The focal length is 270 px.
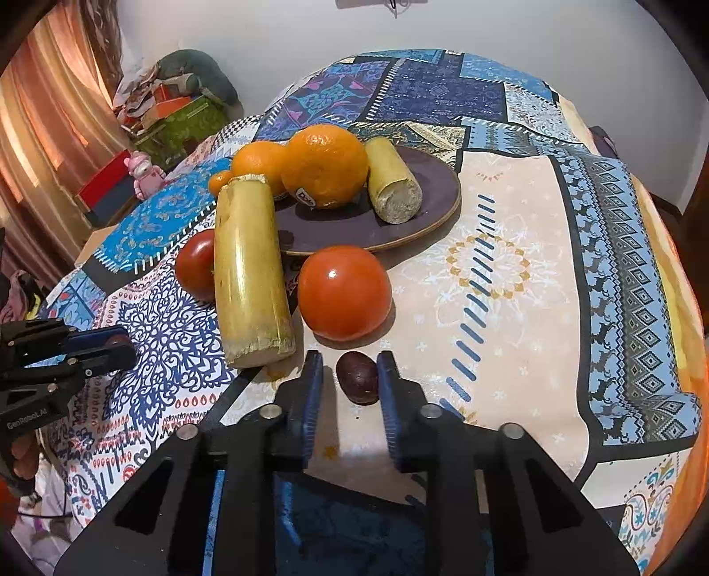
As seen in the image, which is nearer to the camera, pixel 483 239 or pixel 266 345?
pixel 266 345

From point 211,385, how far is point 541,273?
19.7cm

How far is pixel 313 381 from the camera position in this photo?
96mm

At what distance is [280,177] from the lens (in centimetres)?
20.7

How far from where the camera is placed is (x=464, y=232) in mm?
173

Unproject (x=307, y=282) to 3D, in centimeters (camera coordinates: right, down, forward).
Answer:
(-1.8, -0.6, 13.0)

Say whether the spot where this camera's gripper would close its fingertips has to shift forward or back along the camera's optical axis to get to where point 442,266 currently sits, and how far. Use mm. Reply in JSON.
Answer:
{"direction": "forward", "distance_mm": 29}

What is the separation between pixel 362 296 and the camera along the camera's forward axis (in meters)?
0.123

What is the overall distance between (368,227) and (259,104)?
5.249 feet

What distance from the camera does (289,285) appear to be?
0.558 feet

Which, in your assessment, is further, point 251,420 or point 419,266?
point 419,266

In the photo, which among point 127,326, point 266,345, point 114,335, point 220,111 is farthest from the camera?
point 220,111

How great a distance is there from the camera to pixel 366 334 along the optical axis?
0.435ft

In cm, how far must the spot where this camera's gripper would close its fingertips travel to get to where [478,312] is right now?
7.4

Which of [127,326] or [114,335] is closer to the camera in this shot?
[114,335]

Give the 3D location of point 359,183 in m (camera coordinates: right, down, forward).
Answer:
(0.010, -0.081, 0.190)

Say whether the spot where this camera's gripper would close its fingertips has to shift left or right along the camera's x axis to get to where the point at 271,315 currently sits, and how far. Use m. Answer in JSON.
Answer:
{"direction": "left", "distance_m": 0.036}

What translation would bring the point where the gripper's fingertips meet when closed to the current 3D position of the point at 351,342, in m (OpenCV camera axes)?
(0.002, -0.012, 0.010)

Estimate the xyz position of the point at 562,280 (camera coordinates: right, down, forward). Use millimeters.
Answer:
(127, -8, 125)

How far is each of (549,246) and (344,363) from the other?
0.481ft

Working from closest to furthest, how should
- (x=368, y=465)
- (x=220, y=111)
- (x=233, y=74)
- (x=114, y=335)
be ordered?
(x=368, y=465) < (x=114, y=335) < (x=233, y=74) < (x=220, y=111)

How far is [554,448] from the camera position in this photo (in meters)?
0.070

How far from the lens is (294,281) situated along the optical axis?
17.1 centimetres

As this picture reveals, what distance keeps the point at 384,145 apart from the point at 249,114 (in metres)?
1.603

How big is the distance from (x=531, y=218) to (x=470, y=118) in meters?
0.244

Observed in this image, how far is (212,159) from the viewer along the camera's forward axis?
1.362 feet

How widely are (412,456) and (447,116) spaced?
0.408 m
